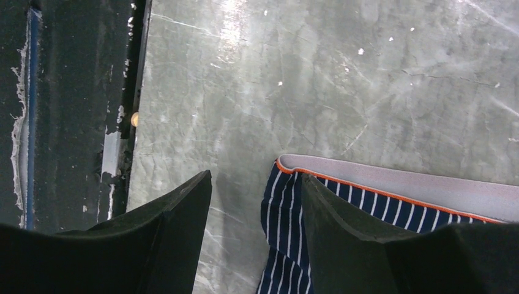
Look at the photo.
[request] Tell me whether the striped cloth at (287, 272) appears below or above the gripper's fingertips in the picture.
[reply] In the picture, the striped cloth at (287, 272) is below the gripper's fingertips.
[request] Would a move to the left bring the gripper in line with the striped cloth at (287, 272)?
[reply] no
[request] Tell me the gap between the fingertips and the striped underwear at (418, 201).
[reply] Straight-line range from the fingertips to the striped underwear at (418, 201): 9.2cm.
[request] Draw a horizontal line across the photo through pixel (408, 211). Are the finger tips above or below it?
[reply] The finger tips appear above pixel (408, 211) in the photo.
